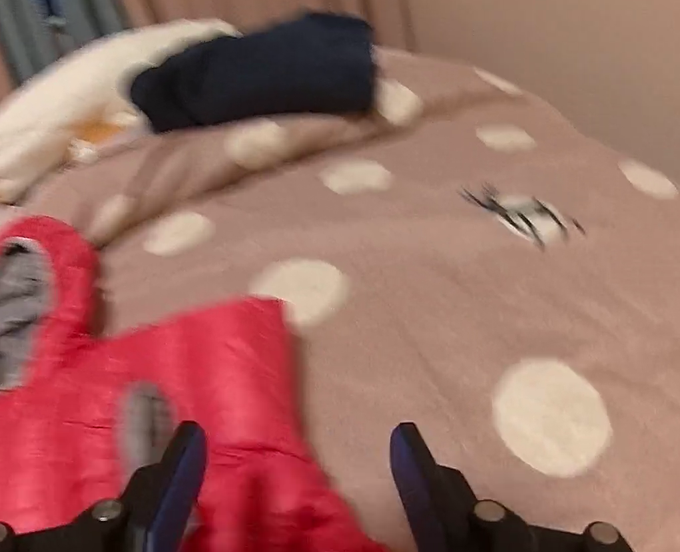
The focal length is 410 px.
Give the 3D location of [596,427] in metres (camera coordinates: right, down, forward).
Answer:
(0.139, 0.074, 0.175)

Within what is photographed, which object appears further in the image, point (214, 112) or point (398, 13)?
point (398, 13)

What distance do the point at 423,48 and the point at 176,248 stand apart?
46.26 inches

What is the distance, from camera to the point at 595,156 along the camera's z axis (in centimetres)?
39.7

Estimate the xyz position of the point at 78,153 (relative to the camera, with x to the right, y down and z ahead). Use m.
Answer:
(-0.310, -0.160, 0.406)

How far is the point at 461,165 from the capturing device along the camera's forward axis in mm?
406

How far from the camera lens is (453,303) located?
25.8 cm

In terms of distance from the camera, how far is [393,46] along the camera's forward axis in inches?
46.46

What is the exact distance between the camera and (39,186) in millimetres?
473

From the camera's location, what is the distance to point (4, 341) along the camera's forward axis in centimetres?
27.8

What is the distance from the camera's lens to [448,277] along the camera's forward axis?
0.28m

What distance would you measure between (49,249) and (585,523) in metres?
0.46

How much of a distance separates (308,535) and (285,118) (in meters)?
0.41

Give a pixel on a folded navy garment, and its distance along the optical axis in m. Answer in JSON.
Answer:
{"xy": [262, 70], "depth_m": 0.415}

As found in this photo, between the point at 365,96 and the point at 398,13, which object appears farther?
the point at 398,13

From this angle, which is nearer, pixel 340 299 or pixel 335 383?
pixel 335 383

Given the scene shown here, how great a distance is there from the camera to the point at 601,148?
415mm

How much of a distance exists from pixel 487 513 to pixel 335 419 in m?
0.15
